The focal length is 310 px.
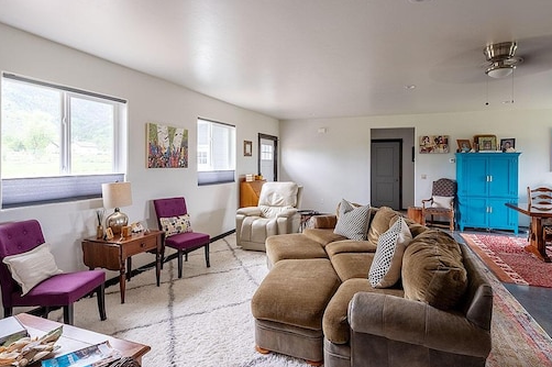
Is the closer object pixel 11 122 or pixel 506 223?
pixel 11 122

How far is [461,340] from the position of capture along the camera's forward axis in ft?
4.76

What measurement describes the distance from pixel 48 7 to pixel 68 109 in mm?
1153

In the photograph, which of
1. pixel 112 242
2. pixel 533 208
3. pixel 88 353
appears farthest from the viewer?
pixel 533 208

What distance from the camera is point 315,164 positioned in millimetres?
7904

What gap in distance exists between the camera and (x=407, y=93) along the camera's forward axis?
4.99m

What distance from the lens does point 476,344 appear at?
143 cm

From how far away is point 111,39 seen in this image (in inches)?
122

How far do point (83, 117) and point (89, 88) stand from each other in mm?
313

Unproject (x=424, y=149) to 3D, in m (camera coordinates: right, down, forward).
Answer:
(3.37, -0.75, 6.77)

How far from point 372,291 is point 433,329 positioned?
59cm

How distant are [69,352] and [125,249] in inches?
65.5

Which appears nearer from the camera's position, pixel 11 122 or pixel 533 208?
pixel 11 122

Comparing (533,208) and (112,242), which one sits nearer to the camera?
(112,242)

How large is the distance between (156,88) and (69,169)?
1.58 m

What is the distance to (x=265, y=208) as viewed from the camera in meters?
5.37

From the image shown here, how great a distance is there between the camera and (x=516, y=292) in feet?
10.0

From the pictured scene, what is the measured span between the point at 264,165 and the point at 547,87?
18.1ft

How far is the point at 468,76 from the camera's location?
3925mm

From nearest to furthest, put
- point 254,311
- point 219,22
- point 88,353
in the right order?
point 88,353 → point 254,311 → point 219,22

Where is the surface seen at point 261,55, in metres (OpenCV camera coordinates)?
(-0.14, -1.36, 3.43)

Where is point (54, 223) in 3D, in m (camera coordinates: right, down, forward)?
(-2.10, 0.39, 3.20)

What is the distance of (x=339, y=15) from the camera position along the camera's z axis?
2474mm
